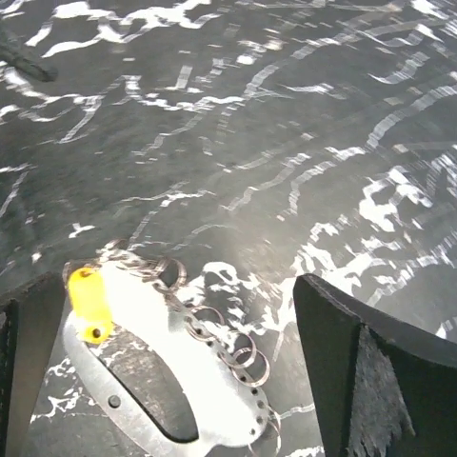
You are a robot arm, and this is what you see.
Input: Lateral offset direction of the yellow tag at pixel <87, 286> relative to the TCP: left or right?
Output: left
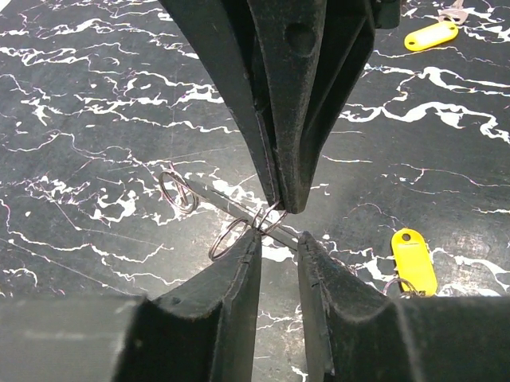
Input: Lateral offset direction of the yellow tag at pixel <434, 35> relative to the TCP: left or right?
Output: right
